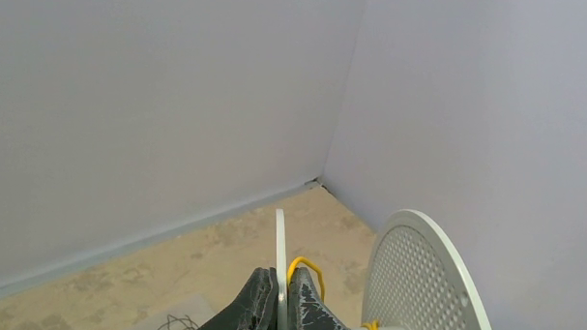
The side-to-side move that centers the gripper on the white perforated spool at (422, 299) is 6.1 cm to the right.
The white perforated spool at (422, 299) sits 19.2 cm from the camera.
